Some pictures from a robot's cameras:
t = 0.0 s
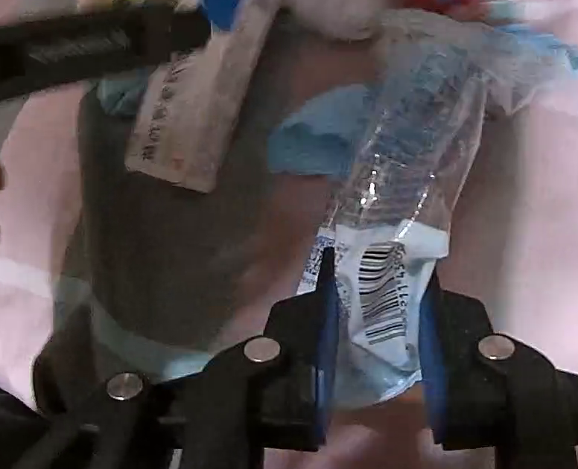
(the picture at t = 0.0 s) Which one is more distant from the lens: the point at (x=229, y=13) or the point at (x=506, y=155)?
The point at (x=229, y=13)
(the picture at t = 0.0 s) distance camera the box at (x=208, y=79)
213 millimeters
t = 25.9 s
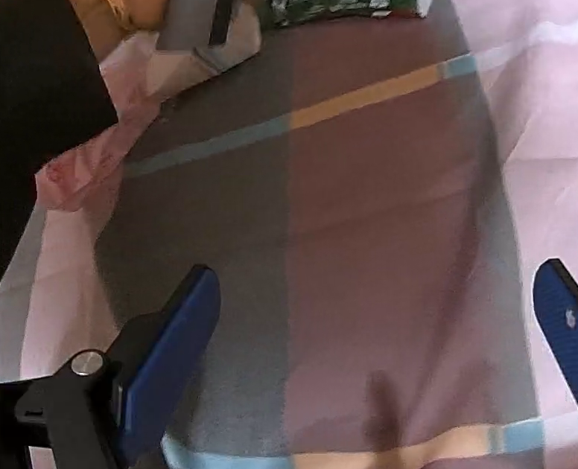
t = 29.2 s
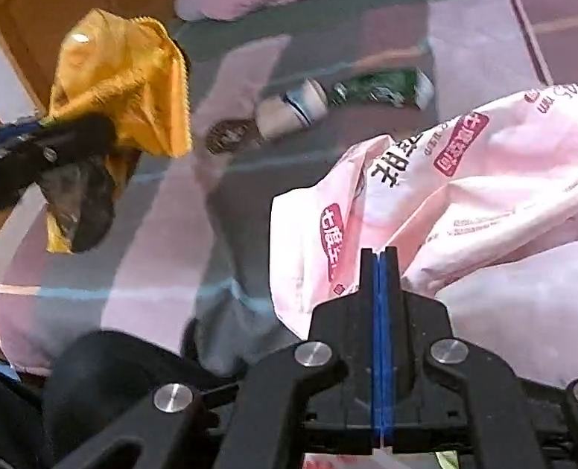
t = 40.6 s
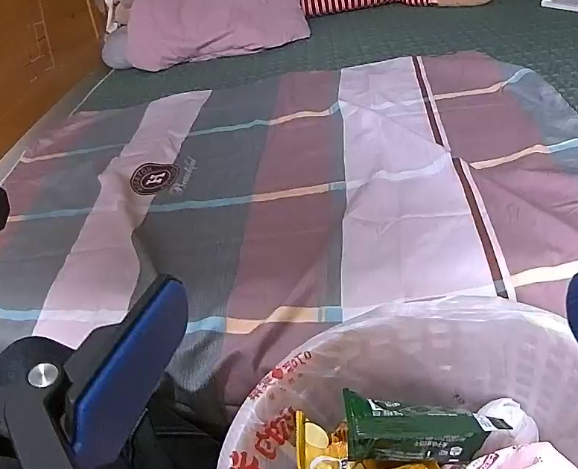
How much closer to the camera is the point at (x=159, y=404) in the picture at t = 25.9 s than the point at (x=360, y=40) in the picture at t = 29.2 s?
618 millimeters
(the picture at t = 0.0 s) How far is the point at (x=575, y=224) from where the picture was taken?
161 millimeters
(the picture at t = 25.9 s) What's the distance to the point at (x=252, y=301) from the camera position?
248 millimeters
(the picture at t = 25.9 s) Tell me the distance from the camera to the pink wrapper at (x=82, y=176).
343 millimeters
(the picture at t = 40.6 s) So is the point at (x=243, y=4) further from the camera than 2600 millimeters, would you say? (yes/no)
No
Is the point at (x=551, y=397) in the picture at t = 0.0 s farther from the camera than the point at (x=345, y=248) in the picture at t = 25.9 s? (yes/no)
No
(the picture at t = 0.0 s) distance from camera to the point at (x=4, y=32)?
91 millimeters
